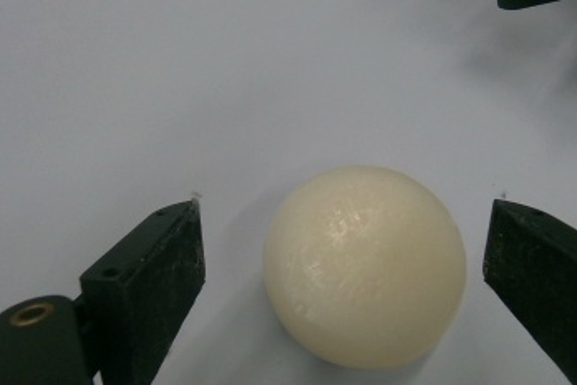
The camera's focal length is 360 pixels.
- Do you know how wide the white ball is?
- I'd put it at 6.1 cm.
